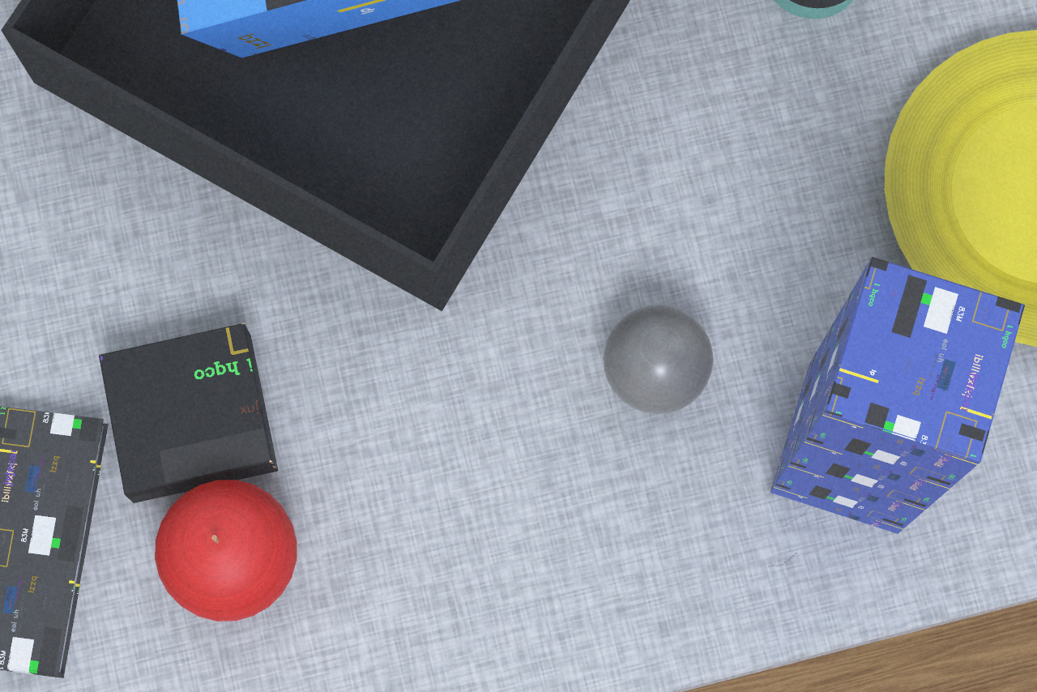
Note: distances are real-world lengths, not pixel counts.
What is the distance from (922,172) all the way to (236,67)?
1.237 ft

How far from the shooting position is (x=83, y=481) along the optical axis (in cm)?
107.9

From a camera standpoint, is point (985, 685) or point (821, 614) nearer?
point (821, 614)

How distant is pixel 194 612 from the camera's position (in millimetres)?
1037

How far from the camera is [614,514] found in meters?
1.089

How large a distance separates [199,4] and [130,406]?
0.210 meters

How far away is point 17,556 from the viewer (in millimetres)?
1070

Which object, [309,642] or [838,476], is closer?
[838,476]

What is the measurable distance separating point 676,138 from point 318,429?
0.251 metres

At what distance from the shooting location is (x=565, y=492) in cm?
109.2

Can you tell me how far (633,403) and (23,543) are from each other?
1.054 feet

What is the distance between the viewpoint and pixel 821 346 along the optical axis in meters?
1.052

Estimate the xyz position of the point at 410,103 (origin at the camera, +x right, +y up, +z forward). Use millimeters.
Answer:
(-59, 133, 1140)

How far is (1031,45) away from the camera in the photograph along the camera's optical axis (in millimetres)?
1135

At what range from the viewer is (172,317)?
111.5 centimetres

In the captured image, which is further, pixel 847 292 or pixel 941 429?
pixel 847 292

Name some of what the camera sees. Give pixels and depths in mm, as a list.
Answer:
- box (898, 396): 896 mm

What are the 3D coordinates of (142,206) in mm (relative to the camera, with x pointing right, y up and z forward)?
(-204, 76, 1130)
